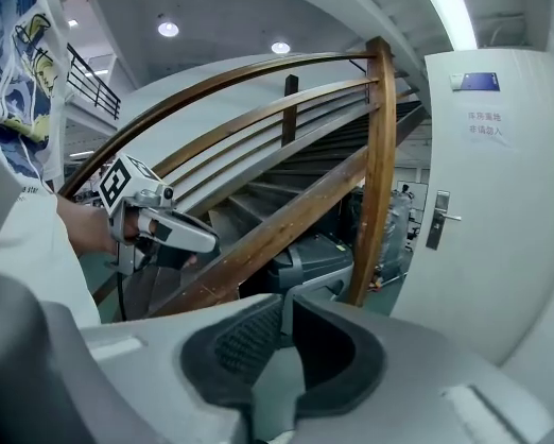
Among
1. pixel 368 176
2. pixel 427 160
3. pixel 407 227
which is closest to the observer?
pixel 368 176

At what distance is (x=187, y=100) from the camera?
1.287 feet

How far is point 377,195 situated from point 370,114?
58.8 centimetres

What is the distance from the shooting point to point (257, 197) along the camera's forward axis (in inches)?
58.97

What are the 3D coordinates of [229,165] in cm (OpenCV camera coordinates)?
(-56.1, -66.5, 178.9)

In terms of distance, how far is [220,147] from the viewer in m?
1.726

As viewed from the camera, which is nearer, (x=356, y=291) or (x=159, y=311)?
(x=159, y=311)

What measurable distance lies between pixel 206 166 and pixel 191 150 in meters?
1.445

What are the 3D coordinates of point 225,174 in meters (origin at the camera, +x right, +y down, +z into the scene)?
(-0.616, -0.558, 1.820)

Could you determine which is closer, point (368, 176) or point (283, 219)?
point (283, 219)

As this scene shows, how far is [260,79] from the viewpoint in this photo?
1.712 meters

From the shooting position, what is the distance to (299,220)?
0.852 m

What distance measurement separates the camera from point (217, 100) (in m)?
1.600

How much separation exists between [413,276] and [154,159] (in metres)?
2.549

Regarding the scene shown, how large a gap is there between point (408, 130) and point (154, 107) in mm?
2004

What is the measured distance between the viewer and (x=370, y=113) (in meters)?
0.877

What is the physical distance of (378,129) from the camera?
858 mm
